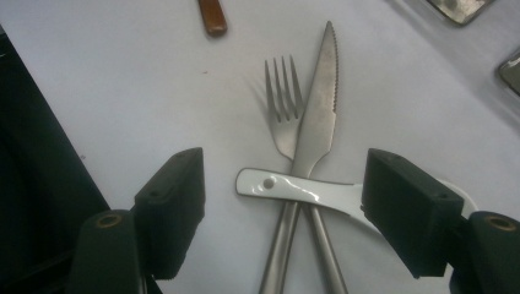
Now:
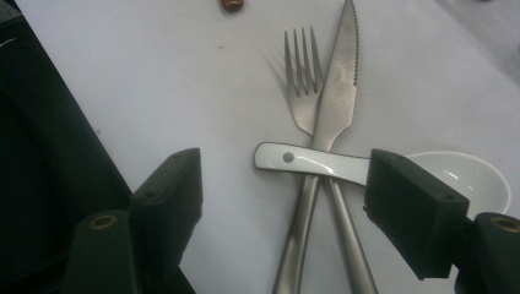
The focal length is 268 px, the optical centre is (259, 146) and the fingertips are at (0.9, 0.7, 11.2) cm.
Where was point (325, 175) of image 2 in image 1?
[305, 202]
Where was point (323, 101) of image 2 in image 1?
[303, 126]
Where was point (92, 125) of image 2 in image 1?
[77, 151]
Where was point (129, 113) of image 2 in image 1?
[113, 138]
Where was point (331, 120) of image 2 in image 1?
[311, 146]
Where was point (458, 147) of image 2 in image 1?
[433, 171]
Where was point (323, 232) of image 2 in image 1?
[303, 256]
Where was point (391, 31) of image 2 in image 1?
[370, 56]
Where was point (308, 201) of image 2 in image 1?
[288, 226]
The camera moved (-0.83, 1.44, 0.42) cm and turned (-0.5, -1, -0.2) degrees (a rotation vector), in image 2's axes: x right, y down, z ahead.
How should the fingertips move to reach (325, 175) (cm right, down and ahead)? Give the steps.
Same point in image 1: (305, 202)
Lens distortion: small
Corrected for the turn = (305, 202) rotated by (0.5, 1, 0.2) degrees = (310, 200)
Shift in y = 200 - 175 = 25 px
Pixels from centre = 200 - 146 = 54 px
Depth = (focal length × move down - pixels from centre × move ahead) / shift = (268 × 1.44 - 54 × 0.42) / 25 = (385.92 - 22.68) / 25 = 363.24 / 25 = 14.5 cm
Right of the camera = (x - centre x) × depth / focal length = (325 - 259) × 14.5 / 268 = 3.6 cm
Down from the camera = (y - centre y) × depth / focal length = (175 - 146) × 14.5 / 268 = 1.6 cm
Offset = (right, down, depth) - fingertips = (3.6, 1.6, 14.5) - (0.9, 0.7, 11.2) = (2.7, 0.9, 3.3) cm
Between the fingers? no
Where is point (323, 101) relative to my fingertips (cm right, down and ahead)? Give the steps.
Same point in image 1: (303, 126)
Lens distortion: small
Corrected for the turn = (303, 126) rotated by (0.5, 1, 0.2) degrees = (308, 124)
Shift in y = 124 - 101 = 23 px
Pixels from centre = 124 - 146 = -22 px
Depth = (focal length × move down - pixels from centre × move ahead) / shift = (268 × 1.44 - (-22) × 0.42) / 23 = (385.92 - (-9.24)) / 23 = 395.16 / 23 = 17.2 cm
Right of the camera = (x - centre x) × depth / focal length = (323 - 259) × 17.2 / 268 = 4.1 cm
Down from the camera = (y - centre y) × depth / focal length = (101 - 146) × 17.2 / 268 = -2.9 cm
Offset = (right, down, depth) - fingertips = (4.1, -2.9, 17.2) - (0.9, 0.7, 11.2) = (3.2, -3.6, 6.0) cm
Between the fingers? no
